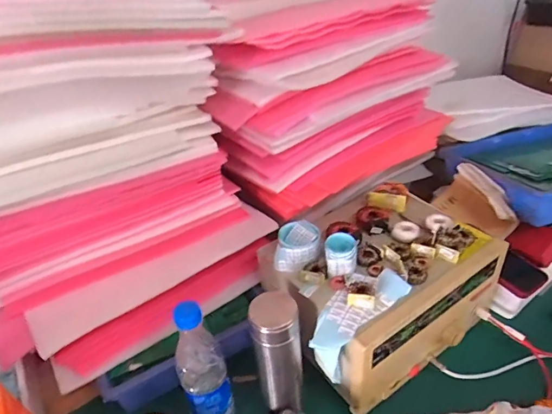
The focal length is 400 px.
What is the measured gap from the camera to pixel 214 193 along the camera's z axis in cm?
68.6

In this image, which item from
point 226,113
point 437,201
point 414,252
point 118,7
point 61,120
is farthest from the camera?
point 437,201

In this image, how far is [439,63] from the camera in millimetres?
707

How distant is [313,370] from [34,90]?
53.3cm

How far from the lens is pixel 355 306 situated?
20.95 inches

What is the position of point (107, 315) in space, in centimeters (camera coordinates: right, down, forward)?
(-24.2, 15.6, 57.6)

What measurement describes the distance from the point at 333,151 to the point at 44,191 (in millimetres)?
476

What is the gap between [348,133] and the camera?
0.73m

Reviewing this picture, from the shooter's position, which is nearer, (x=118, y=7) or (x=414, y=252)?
(x=118, y=7)

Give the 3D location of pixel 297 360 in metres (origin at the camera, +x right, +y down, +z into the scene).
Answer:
(0.029, 0.205, 0.535)

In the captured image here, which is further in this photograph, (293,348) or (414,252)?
(414,252)

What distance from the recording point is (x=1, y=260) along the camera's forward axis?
551 mm

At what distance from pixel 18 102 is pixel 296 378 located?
1.665ft

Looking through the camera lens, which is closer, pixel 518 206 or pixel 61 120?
pixel 61 120

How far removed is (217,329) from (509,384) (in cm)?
45.1

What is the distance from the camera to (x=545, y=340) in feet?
2.07

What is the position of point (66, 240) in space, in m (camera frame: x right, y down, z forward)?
(-0.311, 0.050, 0.597)

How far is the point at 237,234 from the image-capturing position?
70.6 cm

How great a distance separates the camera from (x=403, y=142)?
0.83 meters

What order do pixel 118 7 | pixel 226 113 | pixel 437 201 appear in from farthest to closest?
pixel 437 201
pixel 226 113
pixel 118 7

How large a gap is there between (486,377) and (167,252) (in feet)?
1.73

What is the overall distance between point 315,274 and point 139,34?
1.293ft

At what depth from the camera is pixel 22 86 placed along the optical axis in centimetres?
48.9
